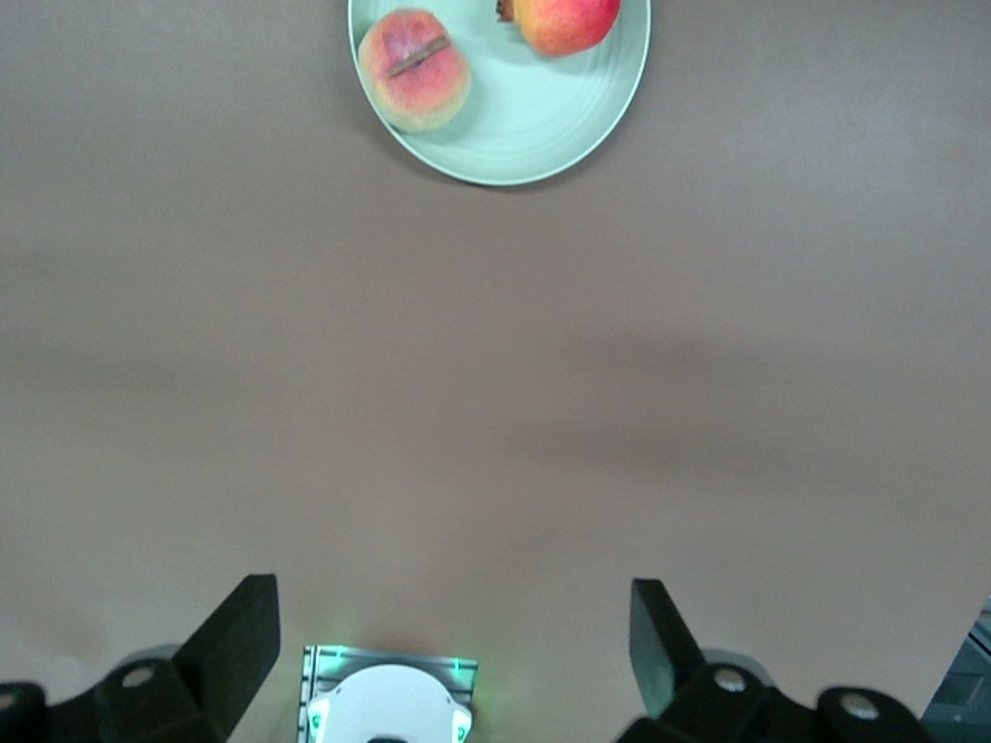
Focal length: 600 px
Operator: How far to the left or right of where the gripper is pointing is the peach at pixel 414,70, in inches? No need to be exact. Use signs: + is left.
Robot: +2
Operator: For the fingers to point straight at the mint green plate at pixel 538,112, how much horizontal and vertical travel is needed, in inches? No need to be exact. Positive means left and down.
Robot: -2, -9
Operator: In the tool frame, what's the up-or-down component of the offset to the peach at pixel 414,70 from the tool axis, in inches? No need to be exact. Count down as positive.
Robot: -9
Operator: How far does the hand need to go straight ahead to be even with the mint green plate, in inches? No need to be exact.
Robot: 14
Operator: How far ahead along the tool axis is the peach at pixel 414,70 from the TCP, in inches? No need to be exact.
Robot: 11
